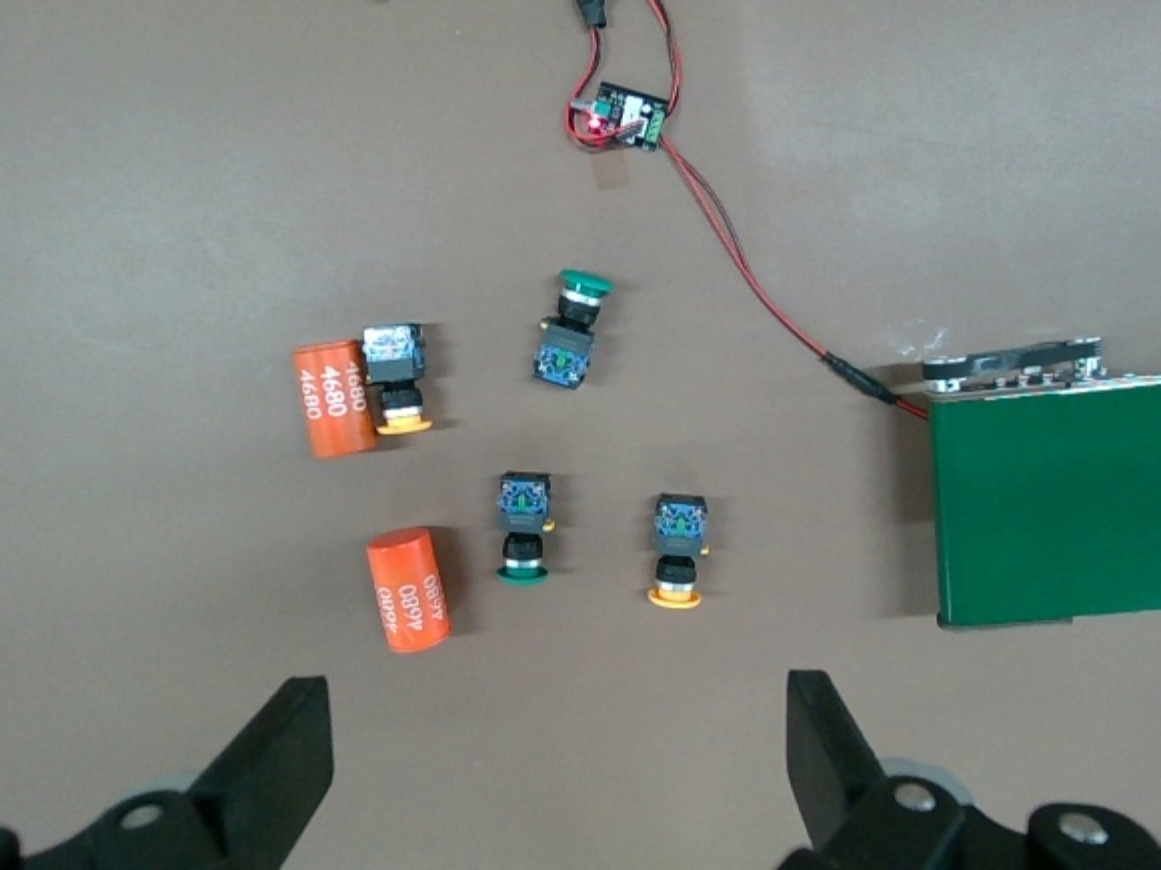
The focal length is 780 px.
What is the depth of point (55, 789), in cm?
64.1
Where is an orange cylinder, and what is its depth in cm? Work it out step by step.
Pixel: (403, 561)
Opposite edges: (395, 533), (421, 648)
Size in pixels = √((421 − 395)² + (648 − 533)²) = 118 px
Physical size ≈ 8.5 cm
Depth = focal length × physical size / size in pixels = 780 × 8.5 / 118 = 56.2 cm
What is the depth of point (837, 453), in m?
0.562
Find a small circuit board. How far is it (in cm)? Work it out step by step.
Pixel: (621, 109)
Opposite edges: (592, 104), (661, 127)
Size in pixels = √((661 − 592)² + (127 − 104)²) = 73 px
Physical size ≈ 4.9 cm
Depth = focal length × physical size / size in pixels = 780 × 4.9 / 73 = 52.4 cm
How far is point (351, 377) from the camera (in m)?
0.545
